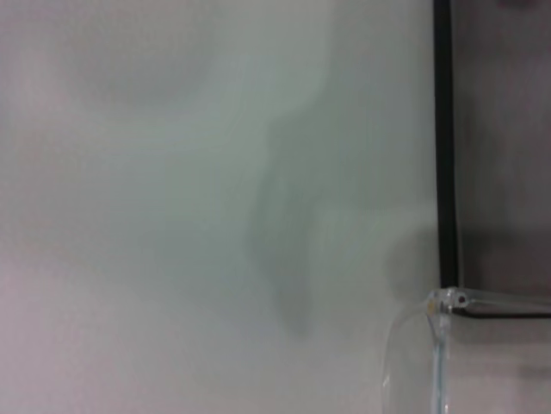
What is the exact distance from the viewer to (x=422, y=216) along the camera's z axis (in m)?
0.237

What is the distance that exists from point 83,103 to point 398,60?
0.471ft

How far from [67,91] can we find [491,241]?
197 mm

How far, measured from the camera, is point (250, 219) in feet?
0.747

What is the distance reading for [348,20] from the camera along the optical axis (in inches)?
9.71

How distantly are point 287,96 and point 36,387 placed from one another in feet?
0.526

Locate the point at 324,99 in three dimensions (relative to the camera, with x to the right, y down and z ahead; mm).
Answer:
(20, -50, 240)

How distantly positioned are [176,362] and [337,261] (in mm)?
80

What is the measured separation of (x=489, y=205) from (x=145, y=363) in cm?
16.4

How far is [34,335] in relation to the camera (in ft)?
0.692

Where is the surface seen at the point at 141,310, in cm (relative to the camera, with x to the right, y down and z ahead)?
(-5.8, 4.2, 21.7)

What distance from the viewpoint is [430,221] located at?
0.237 m

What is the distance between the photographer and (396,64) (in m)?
0.246

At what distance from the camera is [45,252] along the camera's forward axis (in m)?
0.216

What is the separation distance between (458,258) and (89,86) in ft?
0.588

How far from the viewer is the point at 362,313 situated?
22.8cm

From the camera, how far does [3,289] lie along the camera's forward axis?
0.212 meters

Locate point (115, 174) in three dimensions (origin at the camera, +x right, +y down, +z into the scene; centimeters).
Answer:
(-7.1, -1.4, 22.4)
